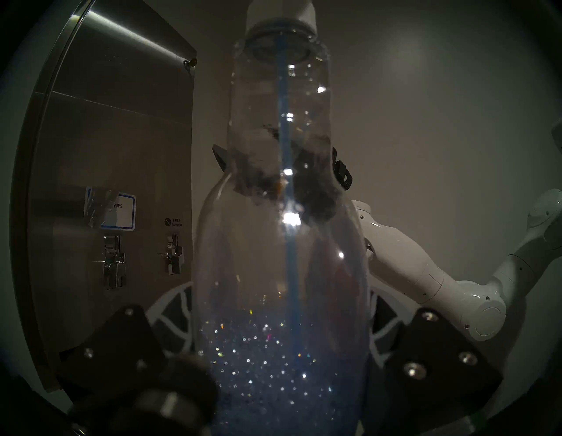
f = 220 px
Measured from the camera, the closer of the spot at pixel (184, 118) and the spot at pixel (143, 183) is the spot at pixel (143, 183).
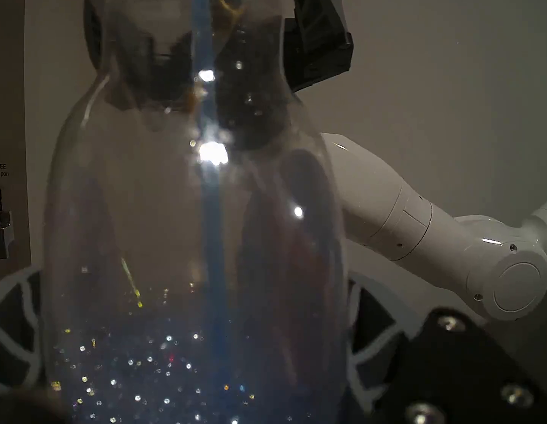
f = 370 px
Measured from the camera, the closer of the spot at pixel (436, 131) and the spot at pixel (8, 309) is the spot at pixel (8, 309).
